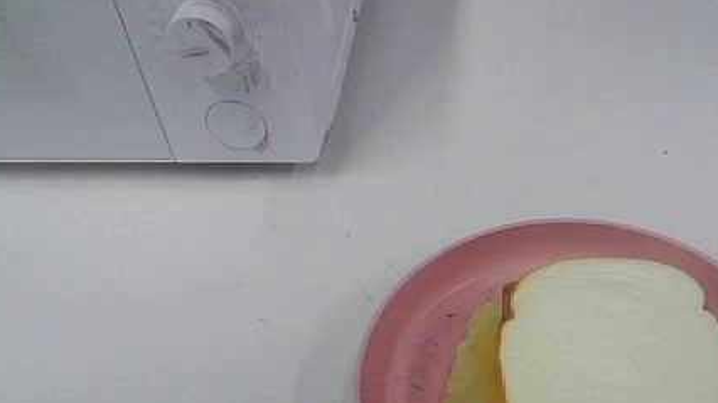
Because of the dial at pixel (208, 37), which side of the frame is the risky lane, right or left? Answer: Left.
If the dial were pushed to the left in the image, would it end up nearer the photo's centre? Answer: No.
